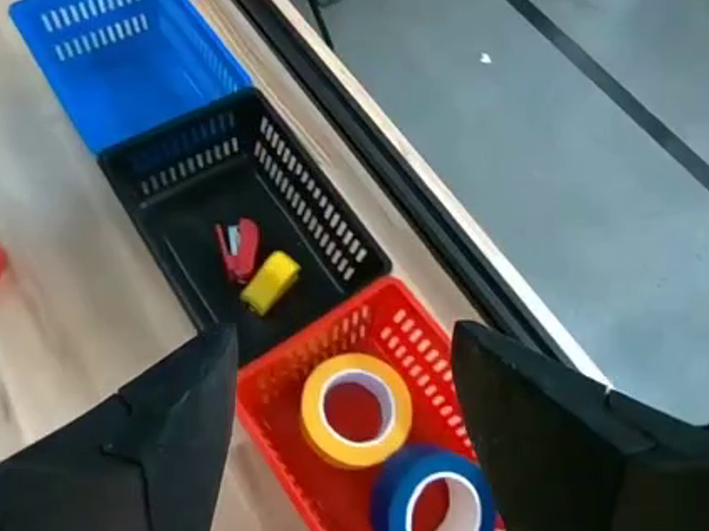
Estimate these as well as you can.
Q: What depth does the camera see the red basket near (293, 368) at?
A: 30.4 cm.
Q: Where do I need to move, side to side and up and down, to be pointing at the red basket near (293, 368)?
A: 1.4 cm left, then 11.4 cm down.
